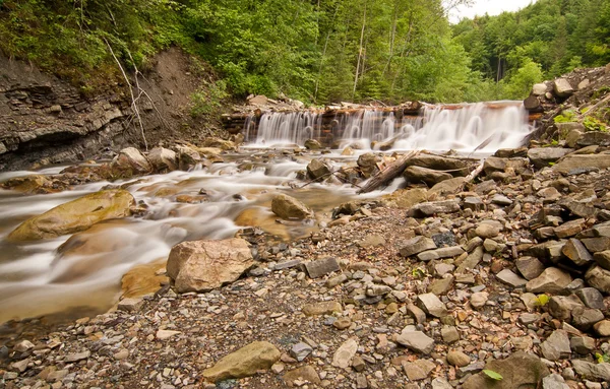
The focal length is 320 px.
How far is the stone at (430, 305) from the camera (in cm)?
228.6
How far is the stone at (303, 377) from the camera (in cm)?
191.4
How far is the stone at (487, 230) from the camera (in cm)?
291.6
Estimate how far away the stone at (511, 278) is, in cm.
238.3
